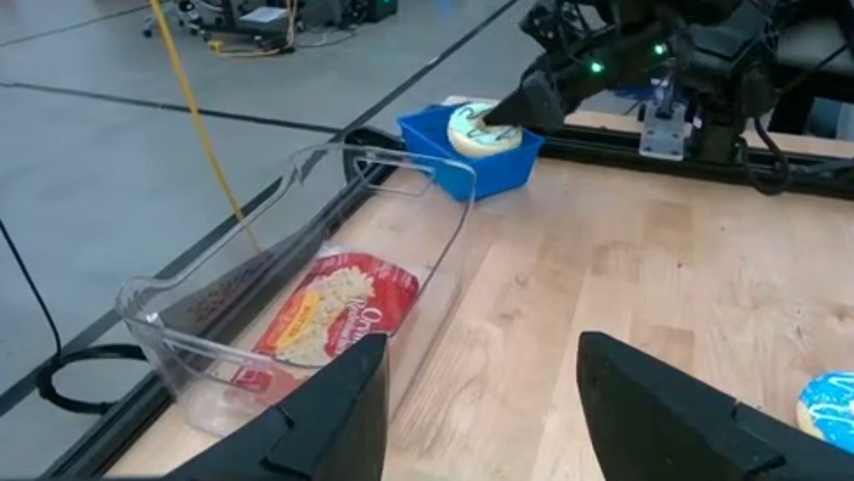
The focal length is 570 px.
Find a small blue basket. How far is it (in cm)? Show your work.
Location: (503, 168)
Opposite edges: (402, 131), (525, 179)
Span in pixels = √((525 − 402)² + (179 − 131)²) = 132 px
Physical span ≈ 15.5 cm
Depth = focal length × physical span / span in pixels = 570 × 15.5 / 132 = 66.9 cm
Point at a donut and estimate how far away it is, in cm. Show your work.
Location: (481, 140)
Opposite edges: (447, 130), (521, 130)
Span in pixels = 521 − 447 = 74 px
Physical span ≈ 8.0 cm
Depth = focal length × physical span / span in pixels = 570 × 8.0 / 74 = 61.6 cm
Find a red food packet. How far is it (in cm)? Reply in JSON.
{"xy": [351, 298], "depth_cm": 45.4}
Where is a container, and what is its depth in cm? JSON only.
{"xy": [351, 200], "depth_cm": 61.3}
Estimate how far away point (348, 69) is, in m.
3.710
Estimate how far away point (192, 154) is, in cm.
269.2
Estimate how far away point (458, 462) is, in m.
0.356
